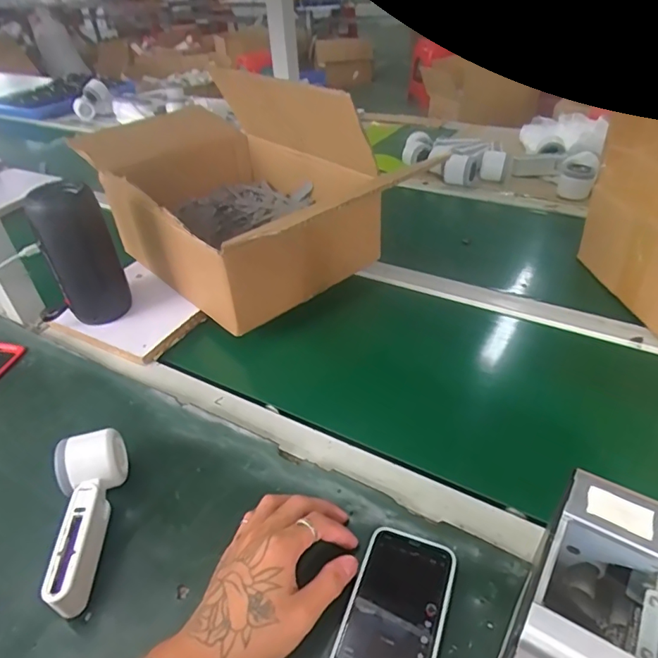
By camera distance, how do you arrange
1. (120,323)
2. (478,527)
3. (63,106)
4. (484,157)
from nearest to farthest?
1. (478,527)
2. (120,323)
3. (484,157)
4. (63,106)

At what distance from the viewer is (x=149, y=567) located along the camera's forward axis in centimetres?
44.8

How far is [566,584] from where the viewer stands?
1.170ft

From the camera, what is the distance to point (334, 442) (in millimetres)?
544

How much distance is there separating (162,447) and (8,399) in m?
0.22

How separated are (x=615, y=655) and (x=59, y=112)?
211.8 cm

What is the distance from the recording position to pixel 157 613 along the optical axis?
1.371ft

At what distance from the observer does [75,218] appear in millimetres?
641

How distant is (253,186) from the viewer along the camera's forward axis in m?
0.94

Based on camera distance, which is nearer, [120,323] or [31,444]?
[31,444]

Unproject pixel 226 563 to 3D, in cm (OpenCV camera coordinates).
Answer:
(-8.1, 18.6, 39.8)

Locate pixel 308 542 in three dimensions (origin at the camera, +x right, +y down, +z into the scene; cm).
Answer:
(-1.6, 17.3, 40.8)

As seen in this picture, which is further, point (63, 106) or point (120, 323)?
point (63, 106)

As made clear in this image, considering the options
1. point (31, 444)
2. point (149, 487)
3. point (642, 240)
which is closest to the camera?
point (149, 487)

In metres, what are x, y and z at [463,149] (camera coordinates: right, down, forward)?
(0.292, -0.389, 1.088)

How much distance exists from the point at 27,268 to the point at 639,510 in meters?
0.71

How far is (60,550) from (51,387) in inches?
10.48

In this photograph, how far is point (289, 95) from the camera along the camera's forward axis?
0.68 m

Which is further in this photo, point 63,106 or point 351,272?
point 63,106

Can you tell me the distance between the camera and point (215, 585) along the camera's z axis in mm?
385

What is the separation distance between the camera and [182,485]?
1.681ft

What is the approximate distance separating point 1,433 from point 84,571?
24.8cm

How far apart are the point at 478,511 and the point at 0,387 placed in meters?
0.59
